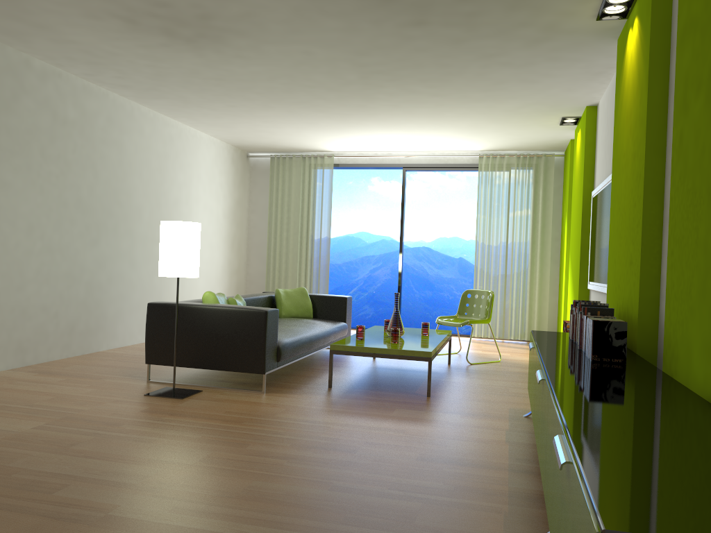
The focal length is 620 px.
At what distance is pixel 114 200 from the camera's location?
636 cm

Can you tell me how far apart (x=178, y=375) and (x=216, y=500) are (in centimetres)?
278

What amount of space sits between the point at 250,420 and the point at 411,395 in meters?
1.42

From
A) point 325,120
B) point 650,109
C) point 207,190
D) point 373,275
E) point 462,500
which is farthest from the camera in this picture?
point 373,275

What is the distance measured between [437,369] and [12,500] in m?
4.12

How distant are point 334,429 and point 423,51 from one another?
114 inches

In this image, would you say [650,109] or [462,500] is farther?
[650,109]

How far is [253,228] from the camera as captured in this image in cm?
959

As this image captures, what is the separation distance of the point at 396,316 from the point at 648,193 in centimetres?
270

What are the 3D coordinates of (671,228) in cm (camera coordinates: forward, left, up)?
(266, -136, 16)

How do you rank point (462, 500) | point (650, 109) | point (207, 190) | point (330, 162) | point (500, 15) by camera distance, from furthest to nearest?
point (330, 162), point (207, 190), point (500, 15), point (650, 109), point (462, 500)

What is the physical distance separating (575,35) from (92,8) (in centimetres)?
329

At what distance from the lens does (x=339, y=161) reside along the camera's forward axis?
926cm

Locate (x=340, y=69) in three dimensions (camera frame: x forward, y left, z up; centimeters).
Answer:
(521, 13, 167)

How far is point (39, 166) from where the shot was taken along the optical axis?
5337mm

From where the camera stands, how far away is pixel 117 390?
449 centimetres

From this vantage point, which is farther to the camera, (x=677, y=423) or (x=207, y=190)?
(x=207, y=190)

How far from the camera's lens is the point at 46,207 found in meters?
5.44

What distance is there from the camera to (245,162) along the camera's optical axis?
9421mm

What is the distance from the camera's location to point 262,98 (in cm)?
628

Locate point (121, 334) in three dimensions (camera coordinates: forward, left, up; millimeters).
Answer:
(6565, 2498, -729)

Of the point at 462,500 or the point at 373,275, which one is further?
the point at 373,275

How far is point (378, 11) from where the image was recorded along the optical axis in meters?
3.99
